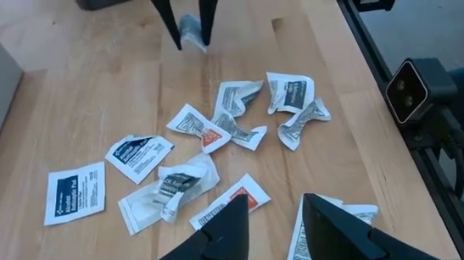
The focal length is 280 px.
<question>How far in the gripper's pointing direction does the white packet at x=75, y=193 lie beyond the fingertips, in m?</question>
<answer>0.120 m.</answer>
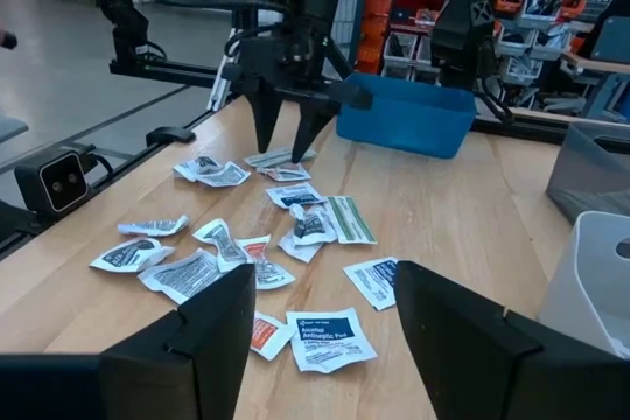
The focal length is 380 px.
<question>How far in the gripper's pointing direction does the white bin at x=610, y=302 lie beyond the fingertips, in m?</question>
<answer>0.140 m.</answer>
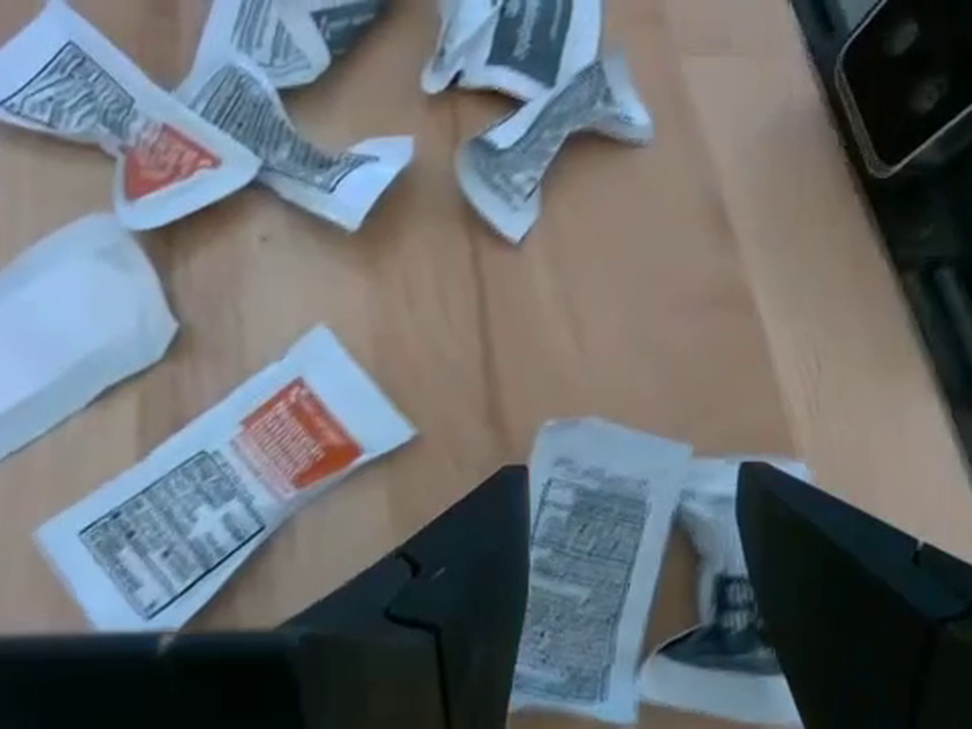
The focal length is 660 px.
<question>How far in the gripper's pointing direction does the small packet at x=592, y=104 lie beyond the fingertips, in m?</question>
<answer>0.085 m.</answer>
